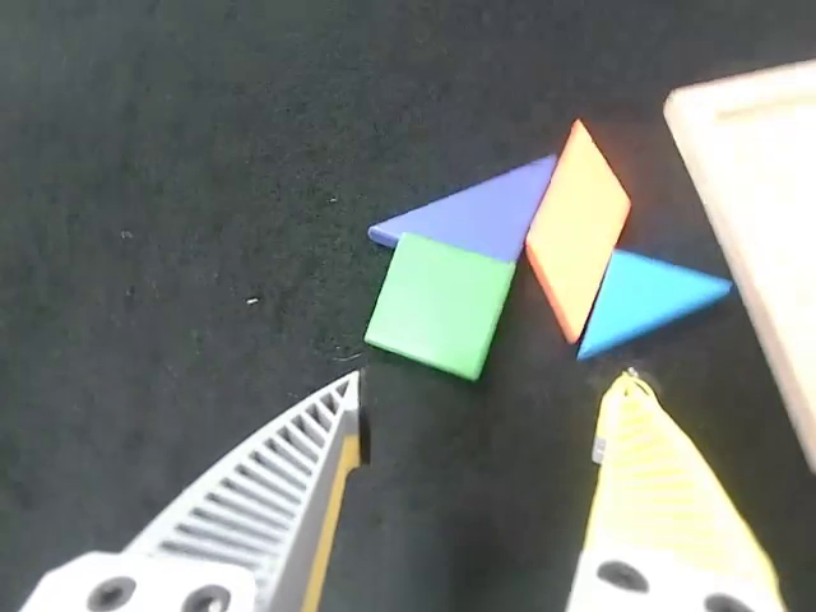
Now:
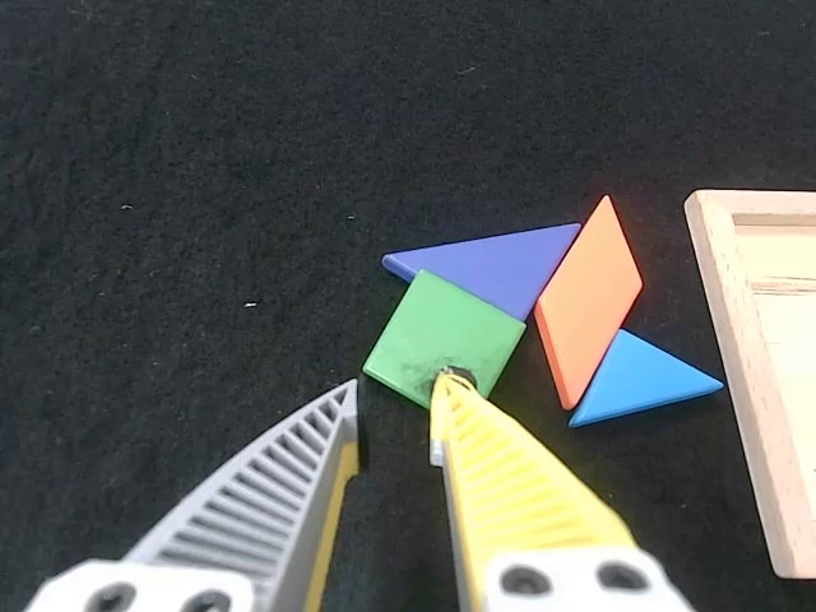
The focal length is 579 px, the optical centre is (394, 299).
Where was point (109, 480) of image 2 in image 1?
[141, 481]
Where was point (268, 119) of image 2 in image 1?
[242, 122]
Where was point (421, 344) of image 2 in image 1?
[414, 303]
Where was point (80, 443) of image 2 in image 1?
[111, 451]
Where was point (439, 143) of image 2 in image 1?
[409, 112]
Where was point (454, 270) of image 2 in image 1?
[439, 228]
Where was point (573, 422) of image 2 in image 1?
[581, 355]
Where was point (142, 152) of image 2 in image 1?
[130, 176]
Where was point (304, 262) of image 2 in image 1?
[294, 248]
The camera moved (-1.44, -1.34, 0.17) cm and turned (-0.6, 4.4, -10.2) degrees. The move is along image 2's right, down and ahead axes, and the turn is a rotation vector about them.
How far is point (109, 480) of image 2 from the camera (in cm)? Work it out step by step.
Same point in image 1: (141, 481)
Lens distortion: small
With the camera's turn undone = (141, 481) rotated by (0.6, -4.4, 10.2) degrees = (58, 428)
Shift in y = 428 - 480 = -52 px
Pixels from centre = 428 - 299 = 129 px
Depth = (focal length * move down - pixels from centre * move ahead) / shift = (579 * (-1.34) - 129 * 0.17) / (-52) = (-775.86 - 21.93) / (-52) = -797.79 / (-52) = 15.3 cm
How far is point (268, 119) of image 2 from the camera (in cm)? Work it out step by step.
Same point in image 1: (242, 122)
Lens distortion: small
With the camera's turn undone = (242, 122) rotated by (0.6, -4.4, 10.2) degrees = (229, 83)
Shift in x = 229 - 268 = -39 px
Pixels from centre = 229 - 394 = -165 px
Depth = (focal length * move right - pixels from centre * move ahead) / shift = (579 * (-1.44) - (-165) * 0.17) / (-39) = (-833.76 - (-28.05)) / (-39) = -805.71 / (-39) = 20.7 cm
